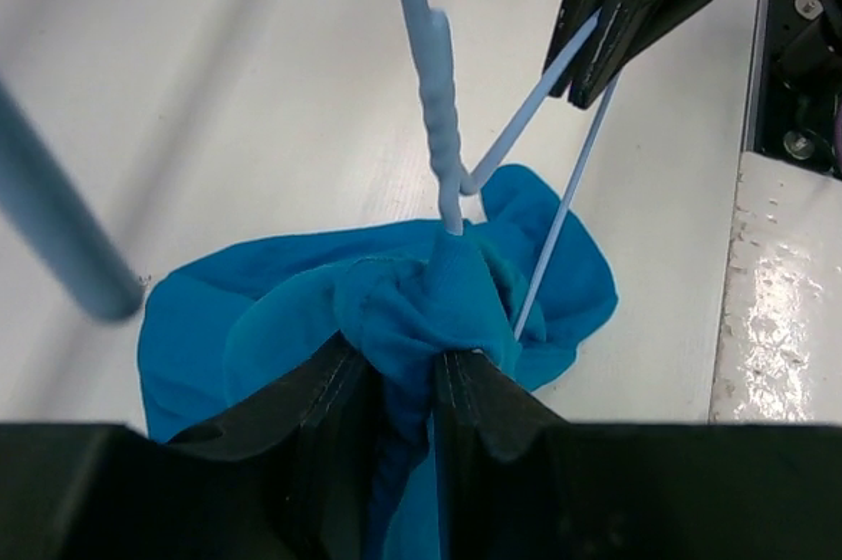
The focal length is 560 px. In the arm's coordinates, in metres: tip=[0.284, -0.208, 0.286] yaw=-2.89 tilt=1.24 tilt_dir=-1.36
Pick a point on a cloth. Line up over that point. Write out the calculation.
Cloth: pixel (414, 293)
Where the gripper would land: (405, 330)
Gap right in the picture ≈ -0.001 m
Gap up in the picture ≈ 0.001 m
Picture right, in the arm's axes = (cos(yaw), sin(yaw)) = (cos(-2.89), sin(-2.89)) = (-0.969, -0.249)
Picture up, in the arm's axes = (-sin(yaw), cos(yaw)) = (0.249, -0.969)
Move = gap right * picture right + gap up * picture up = -0.001 * (-0.969, -0.249) + 0.001 * (0.249, -0.969) = (0.001, -0.001) m
Target = tip + move = (0.284, -0.208) + (0.001, -0.001) = (0.285, -0.209) m
Distance to move = sqrt(0.001^2 + (-0.001)^2) = 0.001 m
Lined up to begin with (within 0.02 m)? 0.001 < 0.02, so yes
